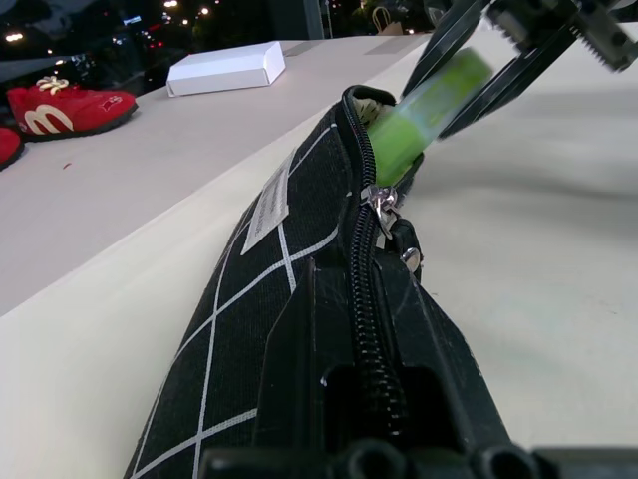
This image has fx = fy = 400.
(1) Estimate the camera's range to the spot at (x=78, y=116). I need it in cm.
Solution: Around 51.8 cm
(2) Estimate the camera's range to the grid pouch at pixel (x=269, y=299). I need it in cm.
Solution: Around 12.4 cm
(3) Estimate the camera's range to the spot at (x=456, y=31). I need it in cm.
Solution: Around 17.4 cm
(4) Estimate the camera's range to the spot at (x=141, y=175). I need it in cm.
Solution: Around 38.6 cm
